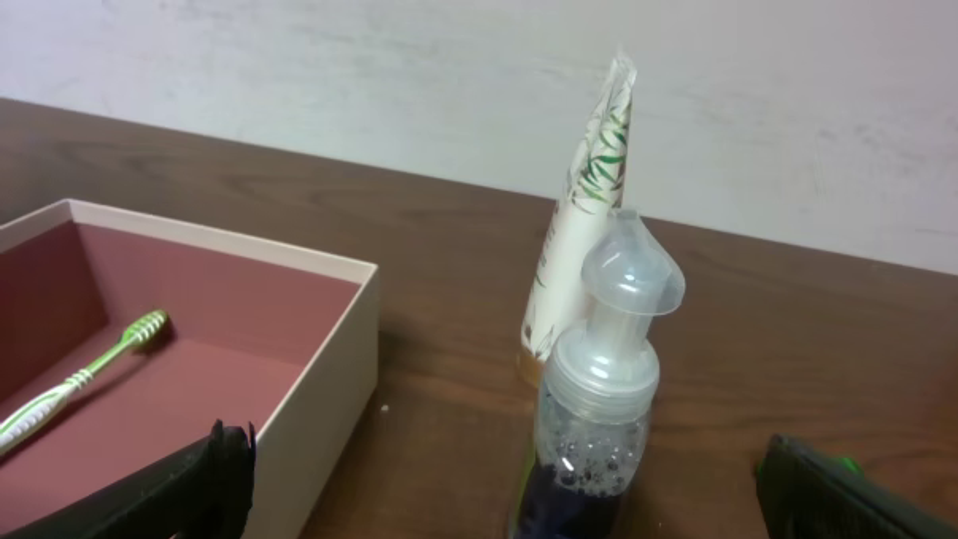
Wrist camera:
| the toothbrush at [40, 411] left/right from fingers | 23.5 centimetres to the left |
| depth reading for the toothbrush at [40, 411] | 25.8 centimetres |
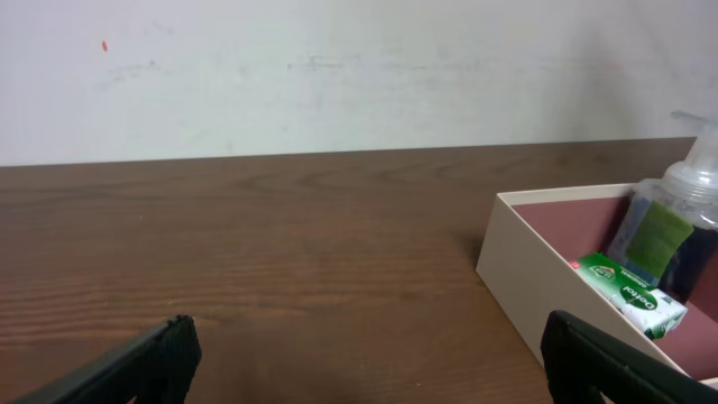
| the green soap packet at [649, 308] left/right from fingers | 22.9 centimetres to the right |
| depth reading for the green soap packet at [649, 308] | 28.7 centimetres |
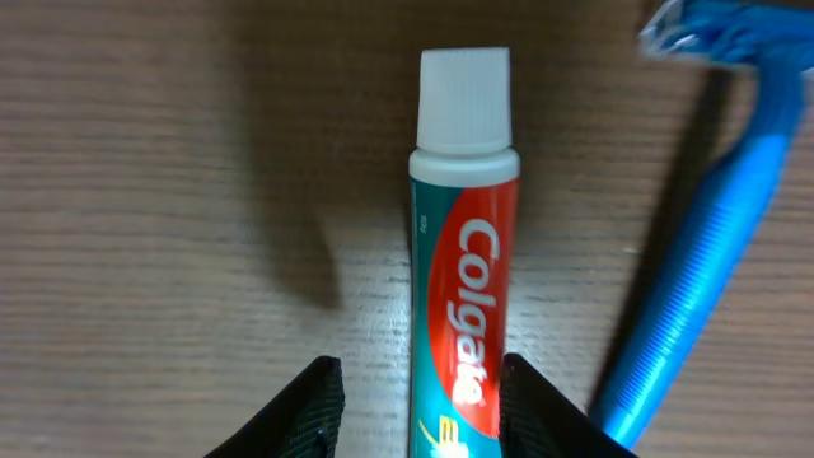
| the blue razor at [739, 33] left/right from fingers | 6.3 centimetres to the right |
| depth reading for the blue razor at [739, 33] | 7.7 centimetres |
